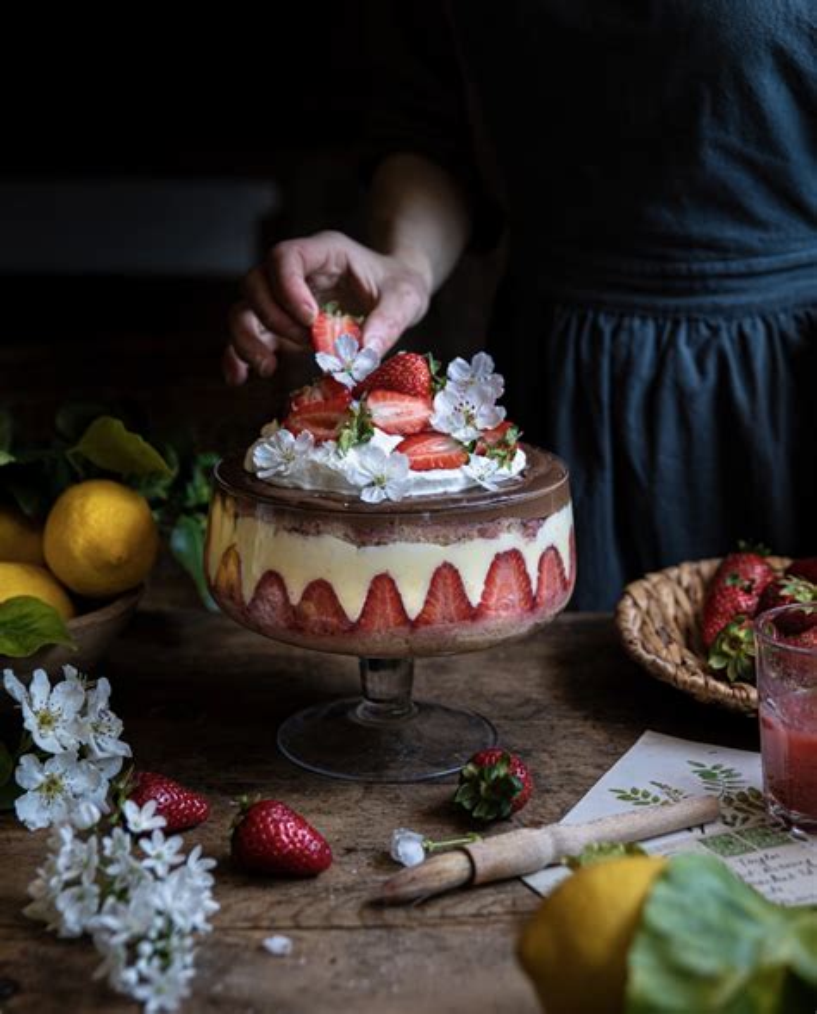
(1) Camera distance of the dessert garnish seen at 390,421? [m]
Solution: 1.144 metres
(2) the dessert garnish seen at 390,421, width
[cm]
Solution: 12.6 centimetres
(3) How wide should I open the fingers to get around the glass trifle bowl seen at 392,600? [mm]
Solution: 173 millimetres
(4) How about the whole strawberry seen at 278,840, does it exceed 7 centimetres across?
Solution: no
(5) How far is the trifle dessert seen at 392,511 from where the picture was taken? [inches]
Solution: 43.6 inches
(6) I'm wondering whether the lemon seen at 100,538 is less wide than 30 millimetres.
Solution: no
